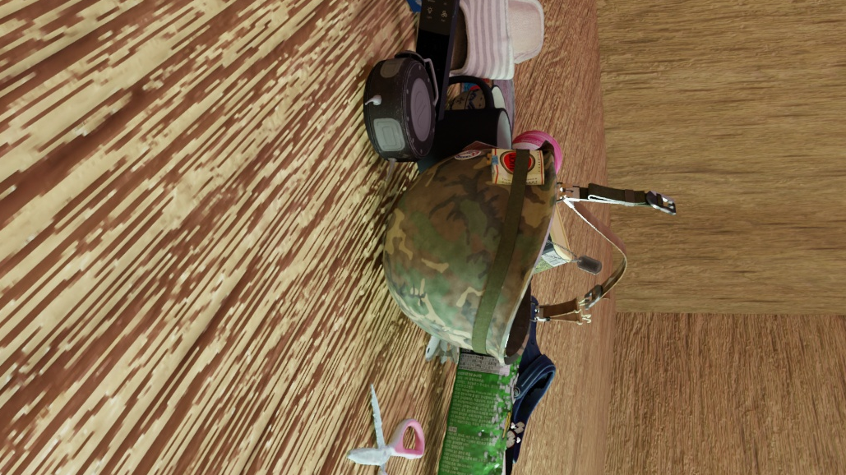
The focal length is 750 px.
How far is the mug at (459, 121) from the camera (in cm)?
80.1
